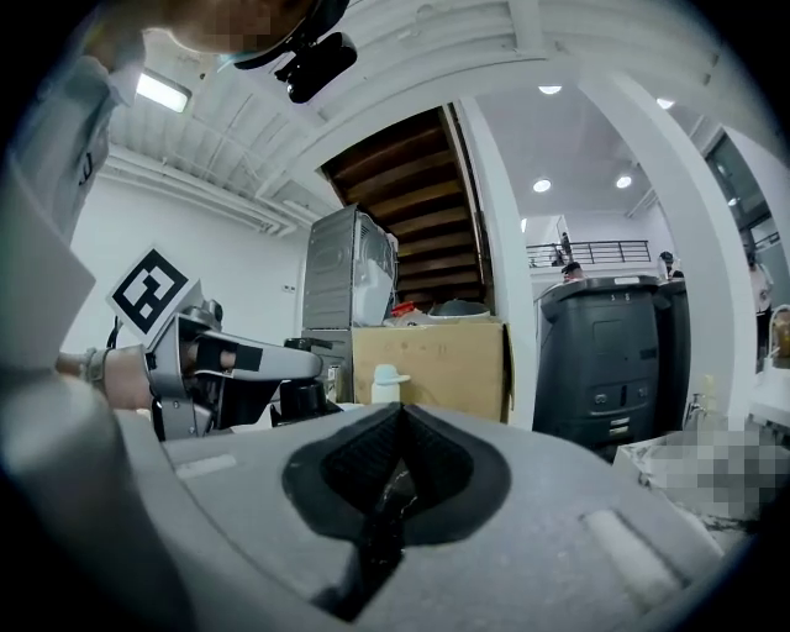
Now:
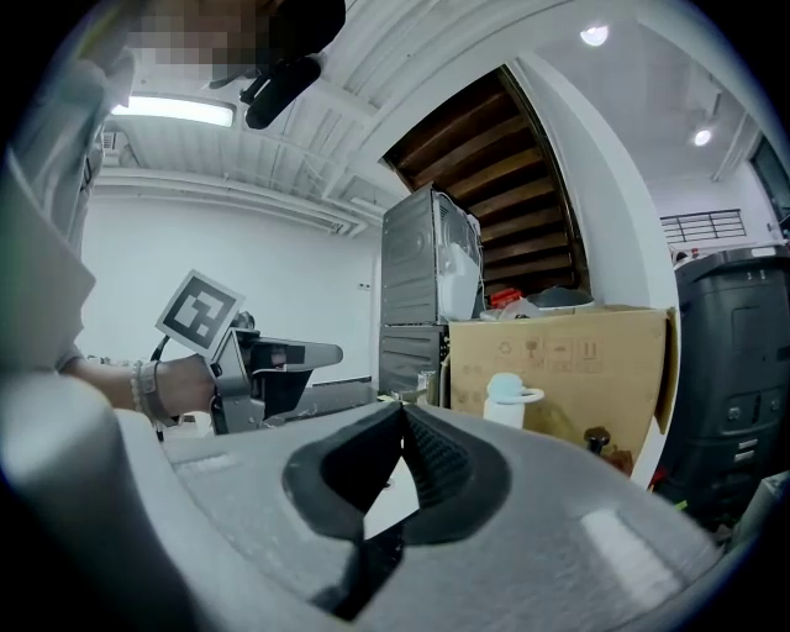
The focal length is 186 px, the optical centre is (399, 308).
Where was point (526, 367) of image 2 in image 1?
[406, 361]
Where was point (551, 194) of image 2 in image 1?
[464, 221]
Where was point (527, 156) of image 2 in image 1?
[449, 186]
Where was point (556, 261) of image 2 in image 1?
[467, 276]
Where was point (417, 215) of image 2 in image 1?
[341, 231]
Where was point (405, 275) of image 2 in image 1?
[325, 284]
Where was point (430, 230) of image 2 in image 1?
[350, 246]
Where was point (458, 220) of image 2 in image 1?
[377, 238]
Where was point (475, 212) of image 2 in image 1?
[397, 230]
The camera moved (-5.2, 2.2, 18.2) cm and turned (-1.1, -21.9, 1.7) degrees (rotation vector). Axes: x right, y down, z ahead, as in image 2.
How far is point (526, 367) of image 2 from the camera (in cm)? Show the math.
In image 1: (406, 361)
Lens distortion: too large to triangulate
Depth by eye ≈ 36.2 cm
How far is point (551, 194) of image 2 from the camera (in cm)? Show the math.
In image 1: (464, 221)
Lens distortion: too large to triangulate
Depth by eye ≈ 117.9 cm
